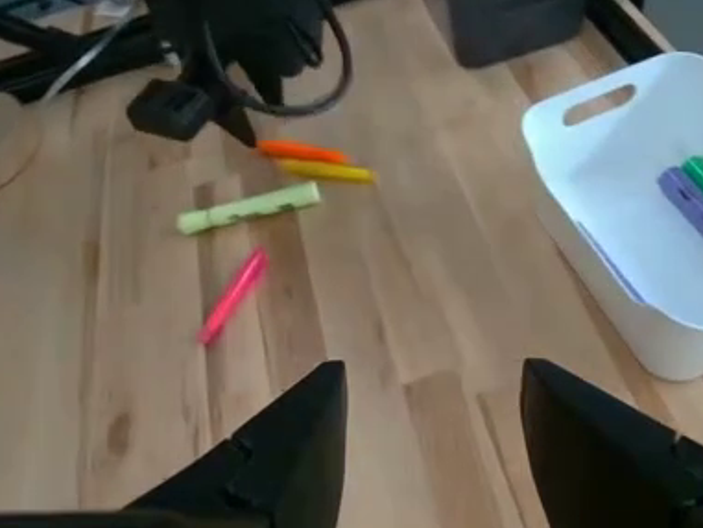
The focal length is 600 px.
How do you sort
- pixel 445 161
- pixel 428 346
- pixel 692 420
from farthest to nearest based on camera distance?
pixel 445 161 → pixel 428 346 → pixel 692 420

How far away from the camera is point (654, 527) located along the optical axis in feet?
0.197

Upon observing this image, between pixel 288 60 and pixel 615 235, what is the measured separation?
26.3 cm

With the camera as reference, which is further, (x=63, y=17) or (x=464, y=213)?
(x=63, y=17)

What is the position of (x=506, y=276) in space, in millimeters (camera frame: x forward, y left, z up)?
(424, -112, -9)

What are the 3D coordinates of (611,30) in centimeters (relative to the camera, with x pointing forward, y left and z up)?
(54.5, -24.3, 21.8)

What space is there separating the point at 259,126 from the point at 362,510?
1.235ft

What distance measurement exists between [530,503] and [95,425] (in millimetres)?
300

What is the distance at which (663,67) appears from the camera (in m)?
0.405

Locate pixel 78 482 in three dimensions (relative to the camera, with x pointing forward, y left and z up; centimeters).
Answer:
(40.3, 18.3, -14.7)

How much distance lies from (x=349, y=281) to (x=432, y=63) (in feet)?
0.850

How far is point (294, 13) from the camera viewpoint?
39.7cm

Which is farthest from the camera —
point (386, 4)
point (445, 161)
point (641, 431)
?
point (386, 4)

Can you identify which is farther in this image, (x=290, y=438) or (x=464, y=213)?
(x=464, y=213)

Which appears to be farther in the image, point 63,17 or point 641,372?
point 63,17

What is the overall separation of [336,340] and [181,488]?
1.188 ft

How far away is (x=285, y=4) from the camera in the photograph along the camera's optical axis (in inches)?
15.48

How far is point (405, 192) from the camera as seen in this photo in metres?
0.491

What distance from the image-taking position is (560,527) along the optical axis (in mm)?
85

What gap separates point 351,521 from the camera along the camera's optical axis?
1.143 ft

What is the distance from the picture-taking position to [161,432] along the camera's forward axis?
412 millimetres

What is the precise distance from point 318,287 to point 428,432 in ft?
0.471

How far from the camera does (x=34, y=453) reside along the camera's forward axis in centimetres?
42.4
